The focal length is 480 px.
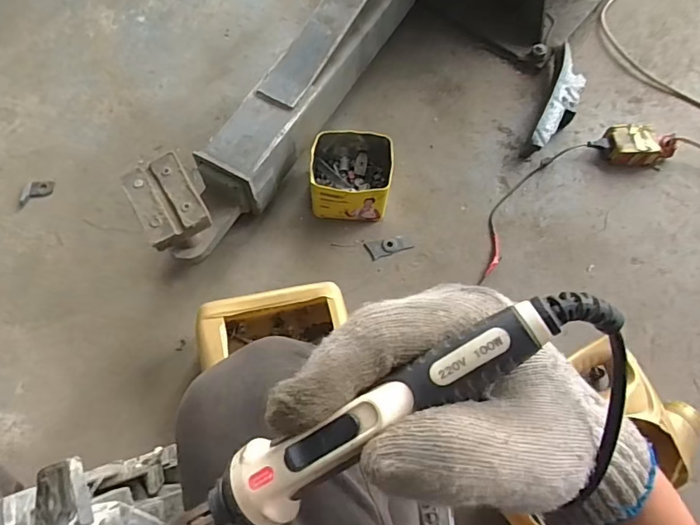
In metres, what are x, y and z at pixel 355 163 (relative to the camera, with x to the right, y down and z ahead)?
(0.009, -0.174, 0.856)

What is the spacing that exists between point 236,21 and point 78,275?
0.630m

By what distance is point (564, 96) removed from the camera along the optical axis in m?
0.922

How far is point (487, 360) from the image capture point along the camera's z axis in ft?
0.495

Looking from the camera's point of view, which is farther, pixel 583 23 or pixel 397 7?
pixel 583 23

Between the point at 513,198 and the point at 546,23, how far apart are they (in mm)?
453

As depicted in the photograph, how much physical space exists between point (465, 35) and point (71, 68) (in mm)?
812

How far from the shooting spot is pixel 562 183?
90.2cm

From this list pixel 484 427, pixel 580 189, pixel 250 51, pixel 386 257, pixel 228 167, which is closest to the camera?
pixel 484 427

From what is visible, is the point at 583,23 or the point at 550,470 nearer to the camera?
the point at 550,470

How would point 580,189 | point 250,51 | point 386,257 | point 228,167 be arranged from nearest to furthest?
1. point 228,167
2. point 386,257
3. point 580,189
4. point 250,51

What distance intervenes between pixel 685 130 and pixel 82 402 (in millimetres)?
1201

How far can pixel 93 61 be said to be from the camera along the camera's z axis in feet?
3.194

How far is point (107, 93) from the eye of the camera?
0.940 meters

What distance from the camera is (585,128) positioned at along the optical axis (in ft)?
3.148

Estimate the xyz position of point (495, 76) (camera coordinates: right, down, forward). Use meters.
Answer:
(0.305, -0.389, 1.013)

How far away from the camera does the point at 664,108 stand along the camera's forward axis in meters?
0.998

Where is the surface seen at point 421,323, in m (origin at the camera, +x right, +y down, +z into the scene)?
(0.024, 0.021, 0.165)

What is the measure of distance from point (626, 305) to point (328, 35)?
667mm

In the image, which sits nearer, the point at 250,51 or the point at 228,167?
the point at 228,167

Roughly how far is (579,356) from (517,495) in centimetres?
60.5

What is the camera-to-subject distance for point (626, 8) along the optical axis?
3.642 ft

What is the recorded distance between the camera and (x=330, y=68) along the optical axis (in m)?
0.828
